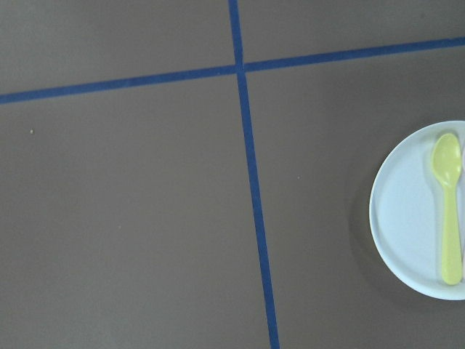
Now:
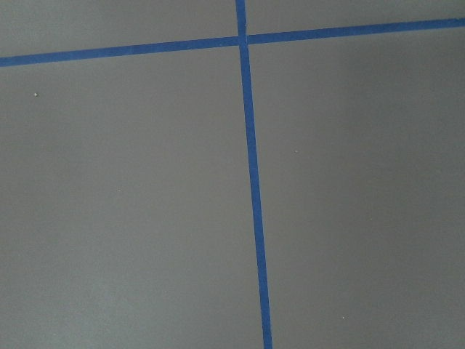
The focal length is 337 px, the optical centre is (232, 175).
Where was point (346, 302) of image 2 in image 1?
out of view
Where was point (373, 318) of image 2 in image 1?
out of view
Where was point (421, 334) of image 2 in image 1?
out of view
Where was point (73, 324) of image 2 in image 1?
out of view
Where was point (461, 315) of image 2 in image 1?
out of view
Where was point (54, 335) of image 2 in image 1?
out of view
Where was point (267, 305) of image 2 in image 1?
out of view
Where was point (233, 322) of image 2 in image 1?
out of view
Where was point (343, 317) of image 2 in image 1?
out of view
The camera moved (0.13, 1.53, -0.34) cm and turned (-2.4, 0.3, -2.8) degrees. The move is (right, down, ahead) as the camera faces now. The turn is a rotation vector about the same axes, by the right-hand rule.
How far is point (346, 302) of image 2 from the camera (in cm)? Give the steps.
In image 1: out of view, so can't triangulate
Estimated depth ≈ 39.1 cm
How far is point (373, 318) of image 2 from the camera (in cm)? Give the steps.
In image 1: out of view, so can't triangulate
Estimated depth ≈ 39.2 cm
